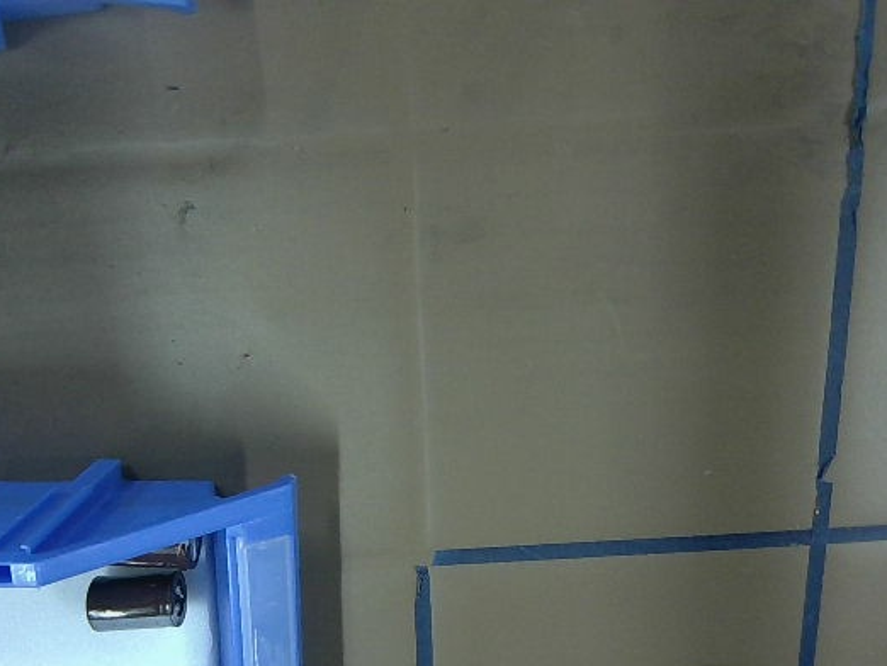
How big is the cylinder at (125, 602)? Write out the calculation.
Actual span ≈ 5.1 cm
Edges: (88, 605), (186, 598)
Apparent span = √((186 − 88)² + (605 − 598)²) = 98 px
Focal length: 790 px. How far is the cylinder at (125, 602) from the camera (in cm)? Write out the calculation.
Depth = focal length × actual span ÷ apparent span = 790 × 5.1 ÷ 98 = 41.1 cm
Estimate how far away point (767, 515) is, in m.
0.466
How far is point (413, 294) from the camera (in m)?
0.430
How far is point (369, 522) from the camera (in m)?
0.463
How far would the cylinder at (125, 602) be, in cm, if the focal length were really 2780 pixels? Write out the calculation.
Depth = focal length × actual span ÷ apparent span = 2780 × 5.1 ÷ 98 = 144.7 cm
